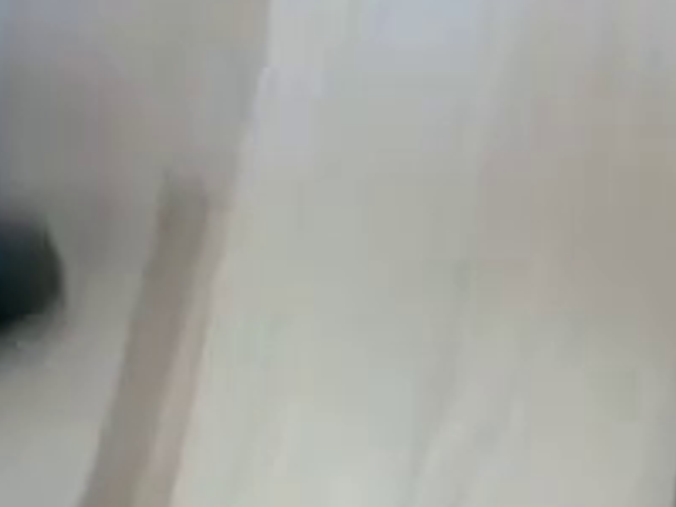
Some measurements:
Input: If I'm looking through this camera, how far away is point (353, 153)?
Output: 21.8 centimeters
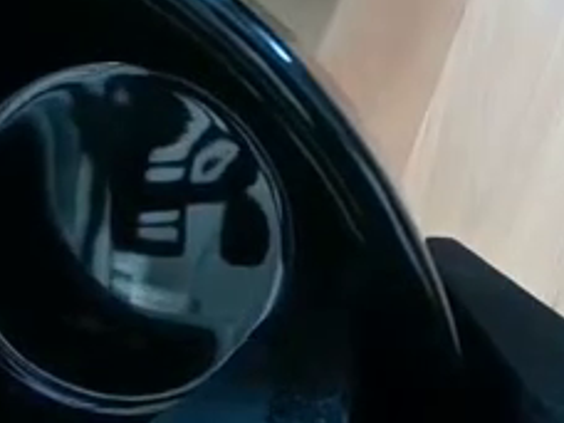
Input: If I'm looking through this camera, how far away is point (525, 317)?
Output: 8.1 centimeters
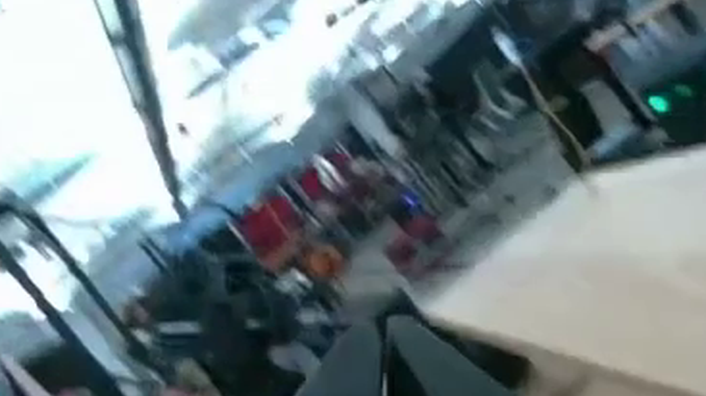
Input: If I'm looking through this camera, how far away is point (358, 227)?
Output: 452.2 centimeters
